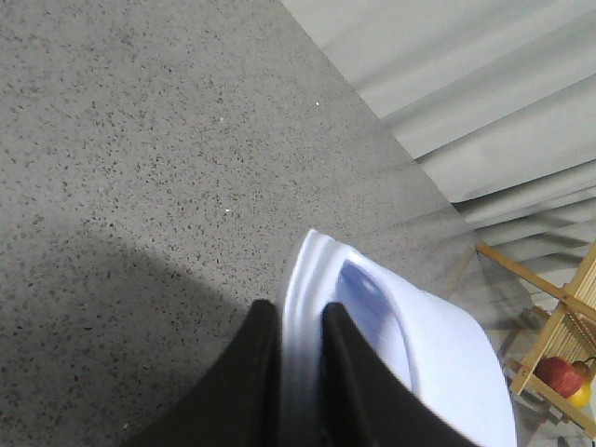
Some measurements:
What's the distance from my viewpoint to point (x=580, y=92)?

about 28.4 inches

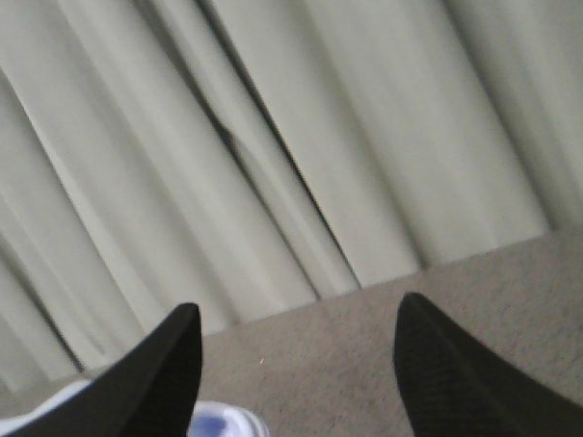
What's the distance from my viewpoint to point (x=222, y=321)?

about 33.0 inches

